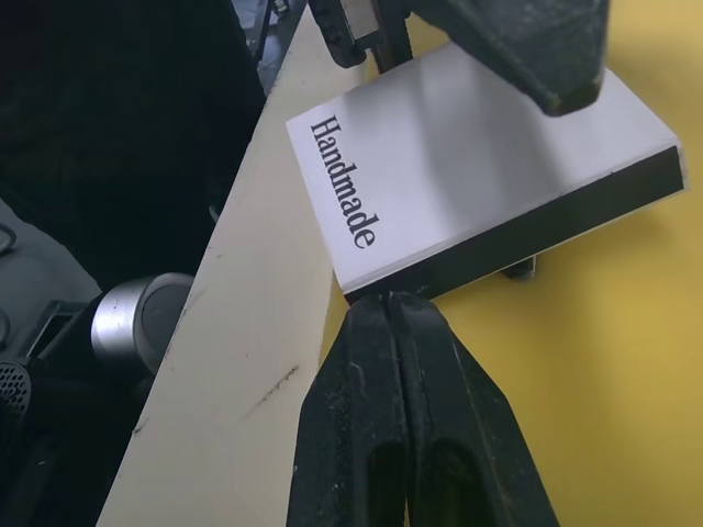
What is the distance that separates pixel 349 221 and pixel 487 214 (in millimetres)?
32

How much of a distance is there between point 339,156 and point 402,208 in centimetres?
2.5

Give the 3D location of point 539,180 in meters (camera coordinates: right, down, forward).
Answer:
(0.042, -0.017, 0.095)

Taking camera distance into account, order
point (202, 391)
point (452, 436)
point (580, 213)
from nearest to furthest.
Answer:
point (452, 436)
point (580, 213)
point (202, 391)

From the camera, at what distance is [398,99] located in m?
0.120

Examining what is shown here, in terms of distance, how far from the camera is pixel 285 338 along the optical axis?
12.9cm

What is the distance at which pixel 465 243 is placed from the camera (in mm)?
96

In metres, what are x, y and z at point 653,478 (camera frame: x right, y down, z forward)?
(0.057, 0.041, 0.080)

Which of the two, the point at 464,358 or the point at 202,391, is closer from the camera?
the point at 464,358

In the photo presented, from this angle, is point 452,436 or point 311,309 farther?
point 311,309

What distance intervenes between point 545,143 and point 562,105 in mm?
53

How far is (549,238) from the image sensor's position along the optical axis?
3.90 inches

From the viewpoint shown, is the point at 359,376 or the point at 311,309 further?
the point at 311,309

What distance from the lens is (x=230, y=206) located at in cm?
17.4

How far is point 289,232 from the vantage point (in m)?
0.157

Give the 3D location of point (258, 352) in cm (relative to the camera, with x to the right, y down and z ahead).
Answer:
(-2.7, 2.8, 12.9)

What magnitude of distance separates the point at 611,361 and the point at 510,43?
7.4 centimetres

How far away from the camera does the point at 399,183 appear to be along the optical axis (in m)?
0.107

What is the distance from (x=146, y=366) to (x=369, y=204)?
0.232 m

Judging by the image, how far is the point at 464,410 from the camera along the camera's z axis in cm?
6.0

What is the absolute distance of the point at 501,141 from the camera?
0.103 m

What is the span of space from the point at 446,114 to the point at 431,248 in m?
0.039

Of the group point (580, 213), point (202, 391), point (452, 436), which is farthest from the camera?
point (202, 391)
